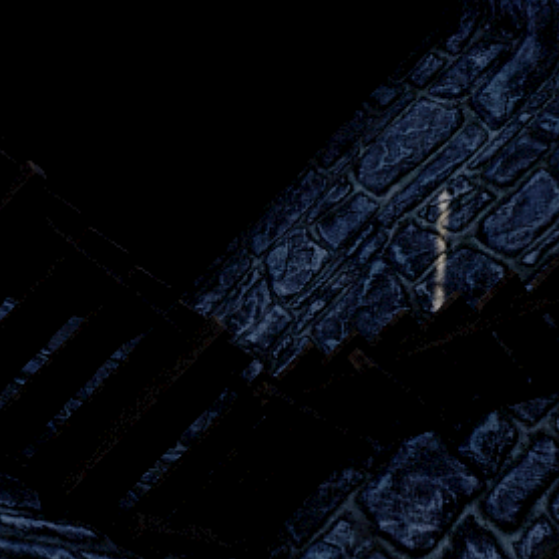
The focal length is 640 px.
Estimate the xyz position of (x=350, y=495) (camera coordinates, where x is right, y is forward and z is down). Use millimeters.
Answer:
(664, 5660, 1947)

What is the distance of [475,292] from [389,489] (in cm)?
197

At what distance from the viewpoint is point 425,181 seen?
6835 millimetres

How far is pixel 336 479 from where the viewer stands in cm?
581

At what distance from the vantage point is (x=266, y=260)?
7.67 meters

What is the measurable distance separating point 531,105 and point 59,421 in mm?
5478

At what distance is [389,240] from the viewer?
266 inches

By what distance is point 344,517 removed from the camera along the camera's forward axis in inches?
220

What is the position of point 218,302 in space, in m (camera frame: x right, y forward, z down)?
(-0.69, 7.80, 0.29)

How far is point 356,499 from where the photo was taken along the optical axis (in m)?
5.61

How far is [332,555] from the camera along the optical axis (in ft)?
18.0

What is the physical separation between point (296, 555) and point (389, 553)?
0.91 meters

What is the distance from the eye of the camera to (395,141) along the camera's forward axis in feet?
24.2

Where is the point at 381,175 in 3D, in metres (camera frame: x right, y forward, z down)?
(1.19, 7.24, -1.16)

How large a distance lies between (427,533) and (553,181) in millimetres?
3430

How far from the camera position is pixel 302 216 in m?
7.66
